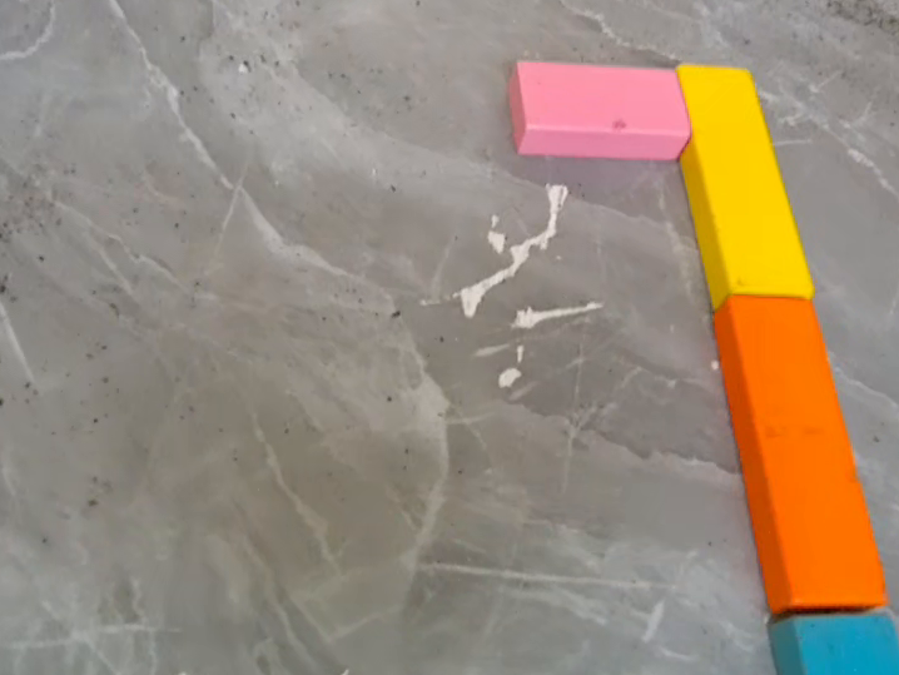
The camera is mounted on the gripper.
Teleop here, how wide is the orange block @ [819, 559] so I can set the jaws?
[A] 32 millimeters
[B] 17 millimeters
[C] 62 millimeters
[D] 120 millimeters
[A] 32 millimeters
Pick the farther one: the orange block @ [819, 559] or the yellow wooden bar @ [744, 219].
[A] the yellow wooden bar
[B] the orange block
[A] the yellow wooden bar
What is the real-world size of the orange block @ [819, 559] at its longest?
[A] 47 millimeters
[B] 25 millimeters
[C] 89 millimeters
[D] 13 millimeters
[C] 89 millimeters
